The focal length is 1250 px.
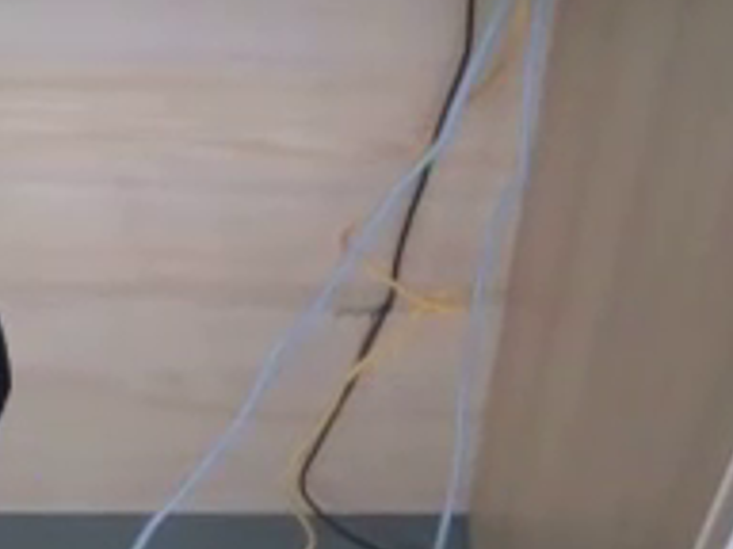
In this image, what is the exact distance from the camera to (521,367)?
3.343 feet

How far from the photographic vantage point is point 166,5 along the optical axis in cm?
94.8

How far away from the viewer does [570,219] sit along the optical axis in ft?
2.779

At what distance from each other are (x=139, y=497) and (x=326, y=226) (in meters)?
0.413

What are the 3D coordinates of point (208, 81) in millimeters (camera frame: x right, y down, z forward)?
(-117, -139, 989)

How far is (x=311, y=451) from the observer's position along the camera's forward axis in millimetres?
1275

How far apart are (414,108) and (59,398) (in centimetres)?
46.5

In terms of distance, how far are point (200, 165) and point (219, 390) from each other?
0.861 feet

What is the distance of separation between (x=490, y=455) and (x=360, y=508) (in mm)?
212

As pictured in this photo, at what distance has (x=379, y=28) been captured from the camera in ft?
3.130

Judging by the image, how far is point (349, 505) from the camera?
132.7 cm

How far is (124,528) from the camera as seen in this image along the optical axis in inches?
52.01

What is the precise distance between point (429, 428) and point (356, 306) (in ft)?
0.582

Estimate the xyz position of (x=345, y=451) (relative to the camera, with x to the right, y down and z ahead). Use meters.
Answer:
(-0.019, 0.183, 1.274)

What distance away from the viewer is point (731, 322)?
52.7 cm

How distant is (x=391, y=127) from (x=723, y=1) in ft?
1.547

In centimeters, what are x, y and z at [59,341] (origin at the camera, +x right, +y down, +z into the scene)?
(-27.5, 6.6, 117.1)

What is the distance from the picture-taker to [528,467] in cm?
96.8
